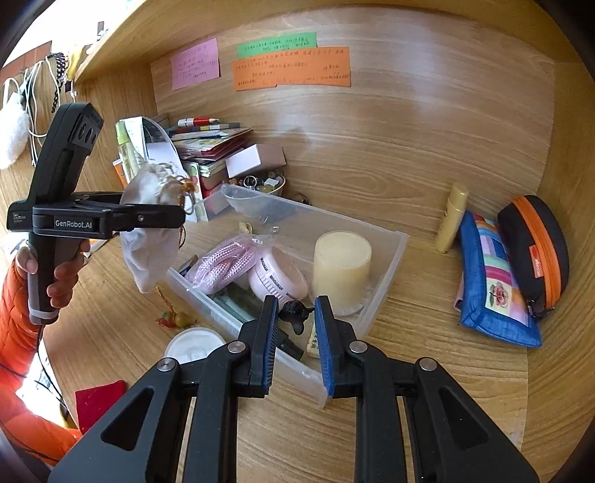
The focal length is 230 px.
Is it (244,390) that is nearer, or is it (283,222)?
(244,390)

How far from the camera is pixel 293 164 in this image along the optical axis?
380 millimetres

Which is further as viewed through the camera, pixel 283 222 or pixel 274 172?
pixel 274 172

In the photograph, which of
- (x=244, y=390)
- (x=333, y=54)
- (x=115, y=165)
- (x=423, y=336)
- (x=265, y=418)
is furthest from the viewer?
(x=115, y=165)

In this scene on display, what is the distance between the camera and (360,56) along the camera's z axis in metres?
0.22

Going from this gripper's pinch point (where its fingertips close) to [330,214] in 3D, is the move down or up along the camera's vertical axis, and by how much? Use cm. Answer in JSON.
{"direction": "up", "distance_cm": 7.2}

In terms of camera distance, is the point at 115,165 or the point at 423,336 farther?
the point at 115,165

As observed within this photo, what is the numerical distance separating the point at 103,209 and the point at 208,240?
9.22 inches

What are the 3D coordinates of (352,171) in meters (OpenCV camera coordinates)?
(0.092, -0.119, 0.340)

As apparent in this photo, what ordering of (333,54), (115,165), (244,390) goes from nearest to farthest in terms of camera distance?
1. (244,390)
2. (333,54)
3. (115,165)

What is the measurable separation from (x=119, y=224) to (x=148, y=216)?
25 millimetres

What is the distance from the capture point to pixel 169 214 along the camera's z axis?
16.0 cm

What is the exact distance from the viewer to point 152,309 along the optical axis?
244mm

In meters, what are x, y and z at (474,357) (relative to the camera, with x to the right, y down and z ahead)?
(0.193, 0.118, 0.167)

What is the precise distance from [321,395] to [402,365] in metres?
0.10

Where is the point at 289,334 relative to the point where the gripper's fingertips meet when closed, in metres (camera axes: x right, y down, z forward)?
(-0.006, 0.050, 0.087)

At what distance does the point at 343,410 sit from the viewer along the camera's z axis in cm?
15.6

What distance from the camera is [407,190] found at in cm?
31.4

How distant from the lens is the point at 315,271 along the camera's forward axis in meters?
0.21

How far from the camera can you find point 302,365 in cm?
12.2

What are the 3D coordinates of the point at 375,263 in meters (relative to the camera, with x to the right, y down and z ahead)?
(0.090, 0.019, 0.242)

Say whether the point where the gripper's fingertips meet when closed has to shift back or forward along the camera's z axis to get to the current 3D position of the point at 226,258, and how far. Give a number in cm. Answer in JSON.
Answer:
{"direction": "forward", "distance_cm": 6.4}

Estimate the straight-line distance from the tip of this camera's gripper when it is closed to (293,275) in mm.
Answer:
85

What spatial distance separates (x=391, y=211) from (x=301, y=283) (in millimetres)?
222

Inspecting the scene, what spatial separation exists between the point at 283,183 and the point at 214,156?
12.0cm

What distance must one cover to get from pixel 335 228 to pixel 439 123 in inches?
8.30

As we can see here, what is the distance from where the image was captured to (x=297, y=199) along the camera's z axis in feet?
1.32
